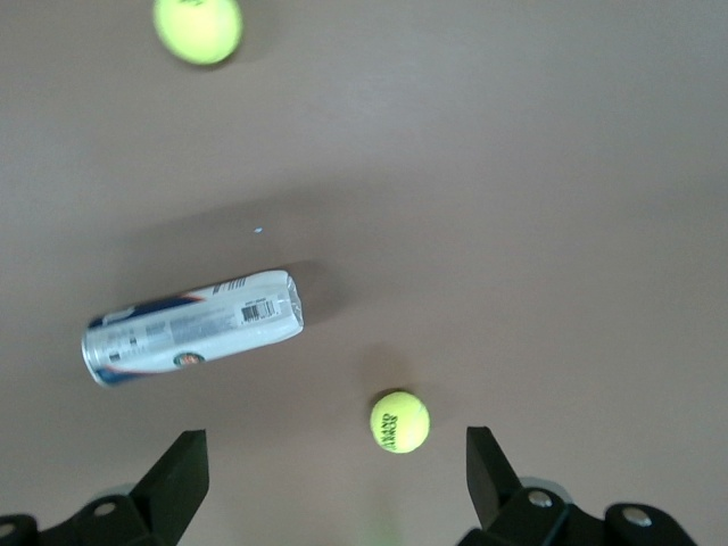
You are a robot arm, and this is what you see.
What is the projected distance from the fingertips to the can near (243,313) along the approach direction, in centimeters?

26.8 centimeters ahead.

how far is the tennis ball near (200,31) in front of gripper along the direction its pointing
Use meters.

0.237 meters in the pointing direction.

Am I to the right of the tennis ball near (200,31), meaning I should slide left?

Yep.

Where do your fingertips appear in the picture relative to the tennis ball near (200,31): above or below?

The fingertips appear below the tennis ball near (200,31) in the picture.

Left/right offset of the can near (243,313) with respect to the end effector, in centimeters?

Roughly 10.6 centimeters left for the can near (243,313).

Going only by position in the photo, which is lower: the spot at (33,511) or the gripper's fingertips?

The spot at (33,511) is lower in the photo.

